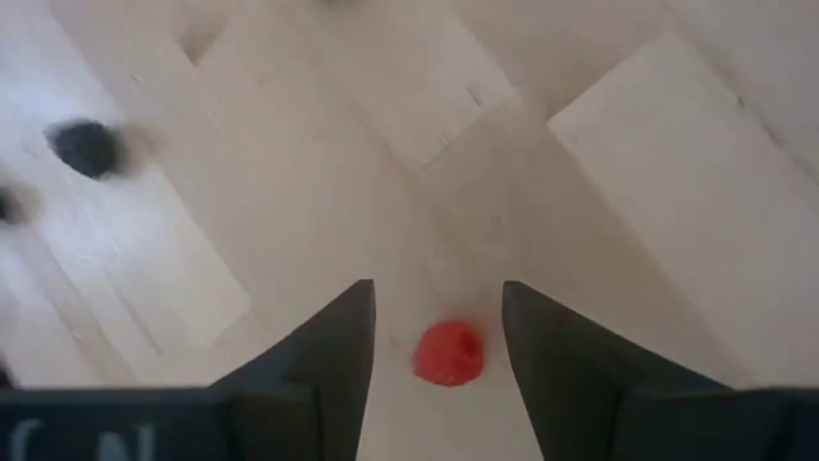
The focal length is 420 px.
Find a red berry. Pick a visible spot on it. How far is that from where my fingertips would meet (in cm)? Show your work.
Where the fingertips would meet: pixel (448, 299), depth: about 10.9 cm
Red berry: pixel (448, 355), depth: about 13.7 cm
Ahead = object depth - fingertip depth = 13.7 - 10.9 = 2.8 cm
Right of the fingertips: about 0.3 cm
Down from the fingertips: about 2.3 cm
Total distance = sqrt(ahead^2 + right^2 + down^2) = sqrt(2.8^2 + 0.3^2 + 2.3^2) = 3.6 cm
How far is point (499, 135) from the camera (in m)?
0.131
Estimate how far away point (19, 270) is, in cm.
21.6
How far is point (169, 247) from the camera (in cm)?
18.1
